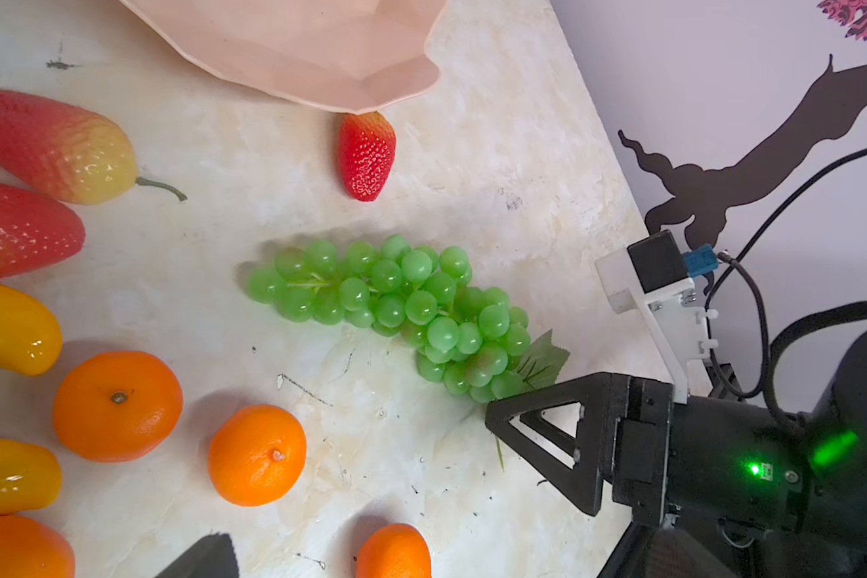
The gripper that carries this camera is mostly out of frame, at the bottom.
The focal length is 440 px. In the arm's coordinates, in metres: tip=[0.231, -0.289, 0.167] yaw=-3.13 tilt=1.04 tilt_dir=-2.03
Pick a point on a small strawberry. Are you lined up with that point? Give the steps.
Small strawberry: pixel (369, 140)
Going straight down, the gripper lands at: (237, 538)
Offset right in the picture ≈ 0.035 m
Offset up in the picture ≈ 0.219 m
Picture right, in the arm's axes = (cos(yaw), sin(yaw)) = (cos(-3.13), sin(-3.13)) = (-1.000, -0.012)
Picture up, in the arm's axes = (-sin(yaw), cos(yaw)) = (0.012, -1.000)
Move = offset right × picture right + offset up × picture up = 0.035 × (-1.000, -0.012) + 0.219 × (0.012, -1.000) = (-0.032, -0.219) m
Goal = tip + move = (0.231, -0.289) + (-0.032, -0.219) = (0.199, -0.508) m
Distance to move = √((-0.032)² + (-0.219)²) = 0.221 m
Lined up (within 0.02 m)? 0.221 ≥ 0.02, so no
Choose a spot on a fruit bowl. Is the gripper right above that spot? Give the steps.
Fruit bowl: pixel (308, 18)
Going straight down, the gripper lands at: (237, 538)
Offset right in the picture ≈ -0.009 m (measured parallel to the ground, though from here the point appears right of the landing spot)
Offset up in the picture ≈ 0.320 m
Picture right, in the arm's axes = (cos(yaw), sin(yaw)) = (cos(-3.13), sin(-3.13)) = (-1.000, -0.012)
Picture up, in the arm's axes = (-sin(yaw), cos(yaw)) = (0.012, -1.000)
Move = offset right × picture right + offset up × picture up = -0.009 × (-1.000, -0.012) + 0.320 × (0.012, -1.000) = (0.013, -0.320) m
Goal = tip + move = (0.231, -0.289) + (0.013, -0.320) = (0.244, -0.609) m
Distance to move = √(0.013² + (-0.320)²) = 0.320 m
Lined up (within 0.02 m)? 0.320 ≥ 0.02, so no
